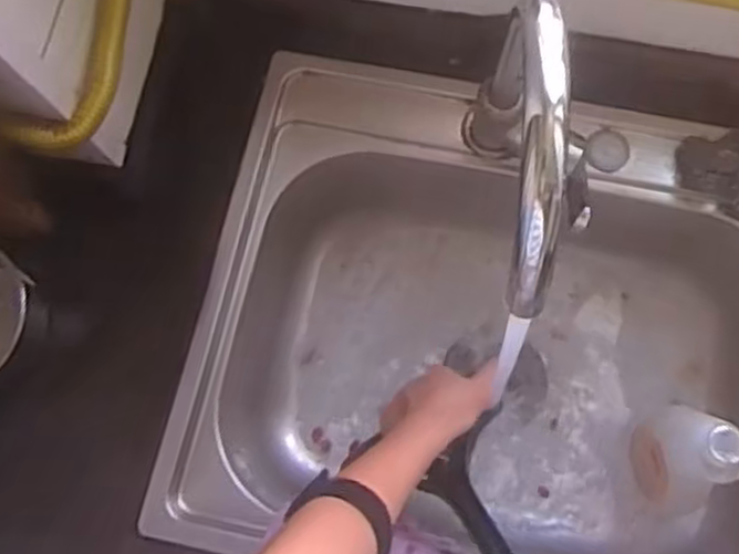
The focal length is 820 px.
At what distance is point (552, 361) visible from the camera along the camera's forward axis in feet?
2.89

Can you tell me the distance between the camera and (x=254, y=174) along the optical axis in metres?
0.75

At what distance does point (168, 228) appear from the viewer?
0.80m

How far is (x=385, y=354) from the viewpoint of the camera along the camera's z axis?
0.90 meters

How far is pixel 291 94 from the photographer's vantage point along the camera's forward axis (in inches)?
29.96

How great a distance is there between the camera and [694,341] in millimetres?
873

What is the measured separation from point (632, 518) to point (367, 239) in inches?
15.39

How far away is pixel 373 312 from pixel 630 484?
1.038 ft

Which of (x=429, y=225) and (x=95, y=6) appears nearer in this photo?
(x=95, y=6)

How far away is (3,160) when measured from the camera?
2.111ft

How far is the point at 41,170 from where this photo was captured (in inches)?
26.34

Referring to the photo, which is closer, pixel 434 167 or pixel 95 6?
pixel 95 6

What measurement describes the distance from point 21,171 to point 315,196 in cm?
29.6

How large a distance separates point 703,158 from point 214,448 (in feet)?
1.60

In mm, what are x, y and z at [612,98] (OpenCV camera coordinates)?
(235, -173, 766)

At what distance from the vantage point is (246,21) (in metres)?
0.79

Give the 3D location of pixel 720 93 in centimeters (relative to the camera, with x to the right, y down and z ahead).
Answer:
(33.4, -17.5, 74.8)

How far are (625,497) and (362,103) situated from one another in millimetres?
478

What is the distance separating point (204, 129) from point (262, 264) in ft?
0.48

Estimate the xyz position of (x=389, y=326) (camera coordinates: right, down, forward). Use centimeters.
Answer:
(2.4, 5.0, 90.0)

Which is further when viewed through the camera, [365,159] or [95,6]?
[365,159]
